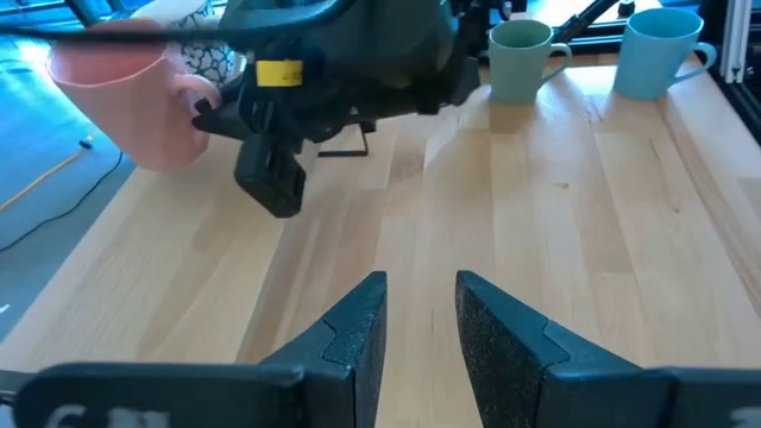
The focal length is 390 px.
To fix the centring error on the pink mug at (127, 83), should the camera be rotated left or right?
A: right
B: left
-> B
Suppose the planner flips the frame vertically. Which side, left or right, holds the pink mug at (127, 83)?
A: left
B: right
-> A
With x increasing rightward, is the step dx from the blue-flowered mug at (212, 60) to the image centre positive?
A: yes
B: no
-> A
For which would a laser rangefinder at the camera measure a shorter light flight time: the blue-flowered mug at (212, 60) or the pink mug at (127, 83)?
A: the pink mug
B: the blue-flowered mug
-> A
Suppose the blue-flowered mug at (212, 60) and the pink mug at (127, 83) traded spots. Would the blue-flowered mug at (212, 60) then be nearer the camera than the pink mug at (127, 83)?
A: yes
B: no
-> A
